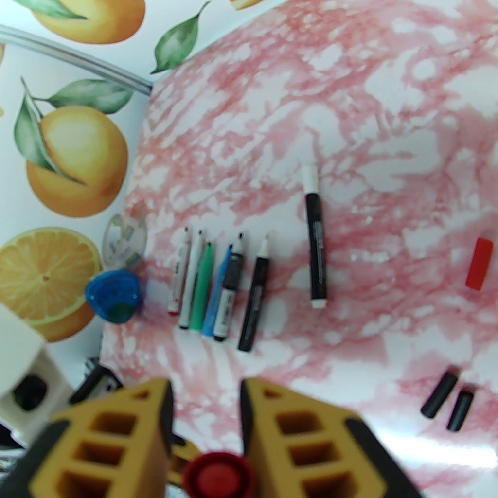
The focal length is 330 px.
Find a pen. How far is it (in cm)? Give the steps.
Location: (236, 263)
Edges: (218, 340), (242, 232)
Size in the image = √((242 − 218)² + (340 − 232)²) = 111 px
Physical size ≈ 13.1 cm
Depth = focal length × physical size ÷ size in the image = 330 × 13.1 ÷ 111 = 38.9 cm
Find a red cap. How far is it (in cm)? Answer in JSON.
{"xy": [220, 474], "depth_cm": 6.0}
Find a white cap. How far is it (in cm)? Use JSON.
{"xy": [309, 171], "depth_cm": 32.1}
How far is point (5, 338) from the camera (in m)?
0.103
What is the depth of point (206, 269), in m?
0.419
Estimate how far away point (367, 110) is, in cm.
28.4
